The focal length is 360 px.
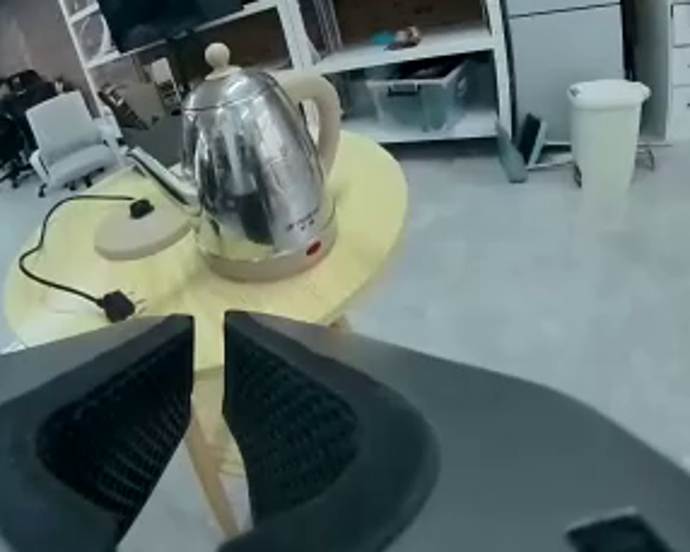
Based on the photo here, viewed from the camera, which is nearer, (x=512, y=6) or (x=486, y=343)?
(x=486, y=343)

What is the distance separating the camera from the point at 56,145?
183.7 cm

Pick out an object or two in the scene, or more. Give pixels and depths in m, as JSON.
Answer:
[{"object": "kettle", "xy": [259, 162], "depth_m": 0.305}]

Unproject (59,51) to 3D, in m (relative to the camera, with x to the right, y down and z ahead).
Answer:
(-3.131, -2.361, 2.652)

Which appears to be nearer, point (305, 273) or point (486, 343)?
point (305, 273)

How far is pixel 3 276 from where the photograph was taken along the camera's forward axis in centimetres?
159.6

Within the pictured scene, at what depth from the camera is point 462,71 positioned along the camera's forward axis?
1.650m

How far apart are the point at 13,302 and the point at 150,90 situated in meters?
0.486

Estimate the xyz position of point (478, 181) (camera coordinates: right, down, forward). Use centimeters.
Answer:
(63.7, -39.9, 174.2)

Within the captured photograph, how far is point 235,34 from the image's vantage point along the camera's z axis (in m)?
2.222

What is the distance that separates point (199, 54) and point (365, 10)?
52.52 inches

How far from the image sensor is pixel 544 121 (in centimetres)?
164.9

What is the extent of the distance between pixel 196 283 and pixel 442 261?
1.168 meters

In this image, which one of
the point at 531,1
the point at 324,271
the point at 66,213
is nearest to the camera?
the point at 324,271

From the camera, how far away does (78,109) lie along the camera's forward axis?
6.165 ft

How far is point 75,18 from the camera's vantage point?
1735 millimetres

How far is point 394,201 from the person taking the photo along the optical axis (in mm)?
436

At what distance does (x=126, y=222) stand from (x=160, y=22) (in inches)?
72.72
